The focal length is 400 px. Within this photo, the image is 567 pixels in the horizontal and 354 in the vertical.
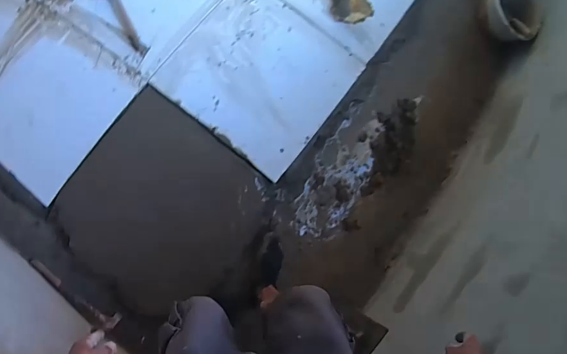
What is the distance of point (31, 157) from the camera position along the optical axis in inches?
41.73

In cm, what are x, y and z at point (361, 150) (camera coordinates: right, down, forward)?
(26.1, -8.7, 129.5)

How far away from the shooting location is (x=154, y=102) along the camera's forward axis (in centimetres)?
114.9

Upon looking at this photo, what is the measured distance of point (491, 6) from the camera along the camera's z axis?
132.8cm

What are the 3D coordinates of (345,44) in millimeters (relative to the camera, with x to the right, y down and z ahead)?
(224, -443, 1283)

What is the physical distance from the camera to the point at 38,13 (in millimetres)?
1090

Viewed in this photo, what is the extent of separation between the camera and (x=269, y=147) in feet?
3.952

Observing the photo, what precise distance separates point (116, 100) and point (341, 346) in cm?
93.8

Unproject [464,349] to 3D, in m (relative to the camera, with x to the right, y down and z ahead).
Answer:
(0.309, 0.267, 0.555)

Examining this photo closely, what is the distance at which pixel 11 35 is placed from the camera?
107.6 cm

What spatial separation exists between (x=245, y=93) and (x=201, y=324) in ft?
2.481

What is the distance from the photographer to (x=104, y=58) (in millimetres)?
1125

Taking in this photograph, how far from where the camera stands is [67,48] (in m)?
1.095

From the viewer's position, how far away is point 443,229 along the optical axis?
1141 mm
